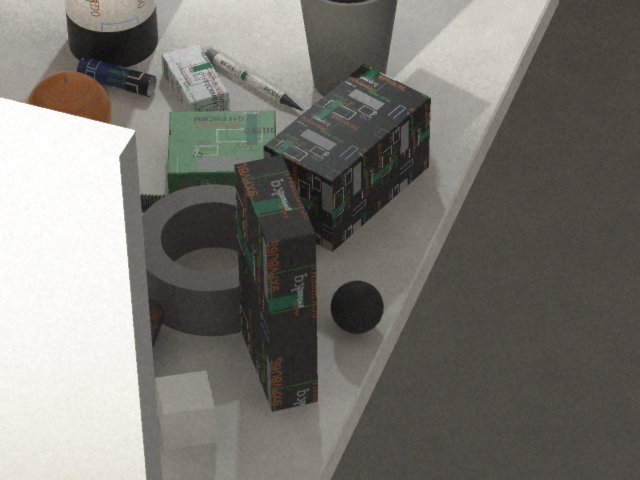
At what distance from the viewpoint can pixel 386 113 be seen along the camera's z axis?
1971 mm

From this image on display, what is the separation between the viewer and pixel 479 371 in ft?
9.910

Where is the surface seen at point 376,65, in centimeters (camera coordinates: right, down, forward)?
(4.6, -14.2, 207.1)

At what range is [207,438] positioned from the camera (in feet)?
5.976

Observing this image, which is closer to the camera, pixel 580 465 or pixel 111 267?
pixel 111 267

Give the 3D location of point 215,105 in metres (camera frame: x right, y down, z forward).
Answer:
(-0.085, -0.110, 2.077)

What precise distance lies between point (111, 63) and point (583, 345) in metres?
1.083

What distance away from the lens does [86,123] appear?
123.6cm

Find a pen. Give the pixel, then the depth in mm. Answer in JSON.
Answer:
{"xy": [250, 78], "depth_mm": 2104}

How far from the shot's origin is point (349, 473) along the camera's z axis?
9.539 feet

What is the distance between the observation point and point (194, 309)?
1.885 meters

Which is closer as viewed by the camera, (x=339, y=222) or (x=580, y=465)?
(x=339, y=222)

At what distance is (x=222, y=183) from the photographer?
1996mm

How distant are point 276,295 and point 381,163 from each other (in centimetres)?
23.7

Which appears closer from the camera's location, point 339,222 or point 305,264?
point 305,264

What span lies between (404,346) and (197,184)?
3.564ft

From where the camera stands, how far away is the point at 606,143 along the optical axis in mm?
3311

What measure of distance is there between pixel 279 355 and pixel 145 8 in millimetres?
419
